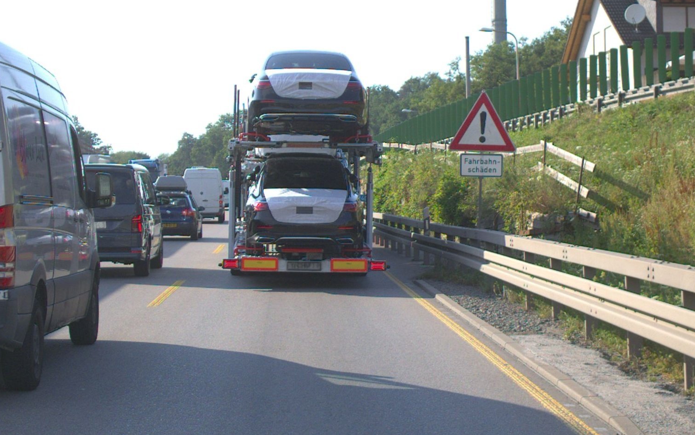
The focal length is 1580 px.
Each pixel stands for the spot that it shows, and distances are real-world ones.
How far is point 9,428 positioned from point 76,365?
3617 millimetres

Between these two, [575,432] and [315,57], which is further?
[315,57]

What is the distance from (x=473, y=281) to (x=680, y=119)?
13959mm

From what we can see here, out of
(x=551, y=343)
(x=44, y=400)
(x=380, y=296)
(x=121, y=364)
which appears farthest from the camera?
(x=380, y=296)

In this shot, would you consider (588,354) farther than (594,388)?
Yes

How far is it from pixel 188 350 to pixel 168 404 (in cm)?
394

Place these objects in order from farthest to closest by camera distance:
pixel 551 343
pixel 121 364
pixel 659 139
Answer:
pixel 659 139 > pixel 551 343 > pixel 121 364

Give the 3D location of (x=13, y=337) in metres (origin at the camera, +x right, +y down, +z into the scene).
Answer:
(-2.18, 0.78, 10.29)

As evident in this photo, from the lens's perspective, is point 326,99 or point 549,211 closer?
point 326,99

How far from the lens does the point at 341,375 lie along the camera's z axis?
13.2 meters

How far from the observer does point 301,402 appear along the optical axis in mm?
11441

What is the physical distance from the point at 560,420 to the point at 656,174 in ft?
63.9

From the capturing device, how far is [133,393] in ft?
39.0

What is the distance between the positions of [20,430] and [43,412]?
2.93 feet

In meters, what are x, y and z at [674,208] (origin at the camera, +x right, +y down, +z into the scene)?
(4.78, -0.12, 23.26)

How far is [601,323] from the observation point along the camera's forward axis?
15.8 meters

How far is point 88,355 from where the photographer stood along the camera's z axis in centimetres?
1456

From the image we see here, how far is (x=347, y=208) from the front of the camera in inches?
939

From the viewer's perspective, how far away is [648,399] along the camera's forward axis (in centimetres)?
1121

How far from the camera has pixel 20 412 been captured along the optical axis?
10.8 metres

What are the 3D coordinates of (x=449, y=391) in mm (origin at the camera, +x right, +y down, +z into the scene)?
(780, 1318, 12143)

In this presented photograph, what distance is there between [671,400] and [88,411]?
13.3 ft

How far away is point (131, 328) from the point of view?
56.8 feet
